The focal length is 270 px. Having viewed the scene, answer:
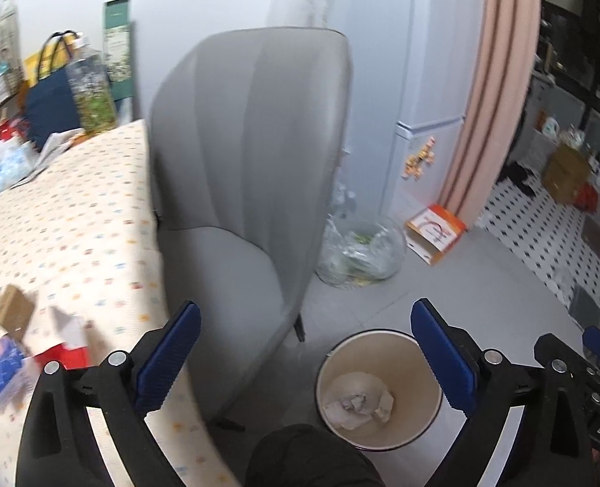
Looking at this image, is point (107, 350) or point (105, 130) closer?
point (107, 350)

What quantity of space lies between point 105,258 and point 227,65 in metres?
0.447

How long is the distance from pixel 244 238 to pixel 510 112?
108.1cm

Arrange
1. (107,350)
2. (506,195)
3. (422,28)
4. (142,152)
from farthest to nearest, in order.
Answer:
(506,195)
(422,28)
(142,152)
(107,350)

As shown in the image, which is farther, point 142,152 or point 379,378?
point 379,378

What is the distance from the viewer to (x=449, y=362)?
72 millimetres

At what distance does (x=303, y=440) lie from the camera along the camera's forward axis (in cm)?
29.5

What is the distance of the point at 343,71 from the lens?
315 mm

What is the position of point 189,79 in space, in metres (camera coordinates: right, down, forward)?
(-0.242, -0.352, 0.470)

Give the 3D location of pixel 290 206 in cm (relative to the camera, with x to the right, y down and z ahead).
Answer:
(-1.5, -5.9, 42.9)

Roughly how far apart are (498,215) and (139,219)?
1.793 m

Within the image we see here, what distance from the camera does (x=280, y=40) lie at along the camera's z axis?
15.08 inches

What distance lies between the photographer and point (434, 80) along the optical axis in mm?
659

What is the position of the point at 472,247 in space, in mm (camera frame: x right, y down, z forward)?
(883, 34, 1177)

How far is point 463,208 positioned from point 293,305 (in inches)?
42.11

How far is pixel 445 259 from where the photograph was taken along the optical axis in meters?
1.135

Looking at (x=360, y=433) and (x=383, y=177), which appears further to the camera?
(x=383, y=177)

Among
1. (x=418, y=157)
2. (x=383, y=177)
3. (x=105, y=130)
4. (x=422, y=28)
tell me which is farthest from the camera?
(x=383, y=177)

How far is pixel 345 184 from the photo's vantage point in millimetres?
1154

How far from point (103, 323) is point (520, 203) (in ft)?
7.189

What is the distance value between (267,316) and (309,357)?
17.99 inches

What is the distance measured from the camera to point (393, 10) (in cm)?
53.5

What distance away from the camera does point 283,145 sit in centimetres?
42.5
